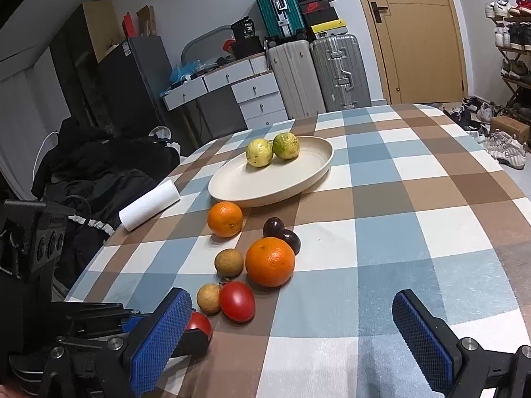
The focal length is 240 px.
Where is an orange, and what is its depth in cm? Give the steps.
Location: (271, 259)
Edges: (247, 250), (292, 273)
Apparent span = √((292 − 247)² + (273 − 250)²) = 51 px
Physical span ≈ 4.1 cm
Depth = focal length × physical span / apparent span = 240 × 4.1 / 51 = 19.3 cm
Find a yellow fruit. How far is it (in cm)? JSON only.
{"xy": [209, 291], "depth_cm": 19.3}
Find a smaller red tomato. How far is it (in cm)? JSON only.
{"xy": [235, 295], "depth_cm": 18.0}
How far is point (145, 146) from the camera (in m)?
0.79
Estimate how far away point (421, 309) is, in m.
0.09
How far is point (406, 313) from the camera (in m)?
0.10
